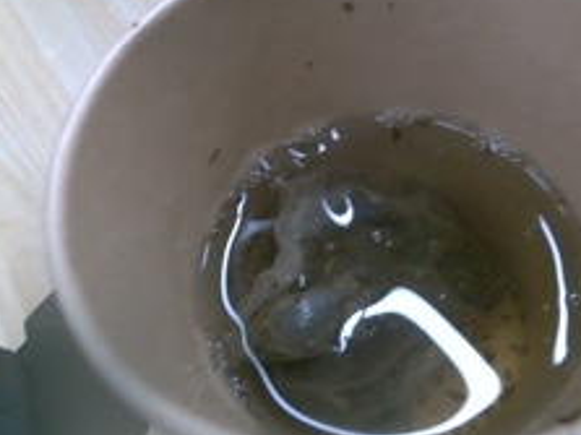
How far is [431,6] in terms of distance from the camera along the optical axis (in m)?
0.09

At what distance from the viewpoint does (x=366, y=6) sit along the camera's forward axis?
0.292 feet

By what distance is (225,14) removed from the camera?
8.4 cm

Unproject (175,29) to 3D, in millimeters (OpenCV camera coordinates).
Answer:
(-14, -23, 71)

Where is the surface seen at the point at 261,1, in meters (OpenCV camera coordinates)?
(-0.004, -0.033, 0.085)

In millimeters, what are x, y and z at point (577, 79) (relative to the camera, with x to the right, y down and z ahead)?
(41, -20, 79)

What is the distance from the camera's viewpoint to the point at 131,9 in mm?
217

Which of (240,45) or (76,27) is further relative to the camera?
(76,27)

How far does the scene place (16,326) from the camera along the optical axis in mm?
151

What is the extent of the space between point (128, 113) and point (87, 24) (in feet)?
0.57

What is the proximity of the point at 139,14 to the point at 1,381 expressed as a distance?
182 millimetres

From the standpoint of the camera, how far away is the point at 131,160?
67 mm

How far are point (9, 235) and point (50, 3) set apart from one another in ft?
0.36

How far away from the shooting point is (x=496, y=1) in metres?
0.08

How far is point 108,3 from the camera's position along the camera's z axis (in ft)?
0.73

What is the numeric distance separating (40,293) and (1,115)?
2.96 inches

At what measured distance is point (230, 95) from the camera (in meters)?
0.08

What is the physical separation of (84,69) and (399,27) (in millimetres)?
145

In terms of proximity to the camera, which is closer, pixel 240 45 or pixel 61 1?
pixel 240 45
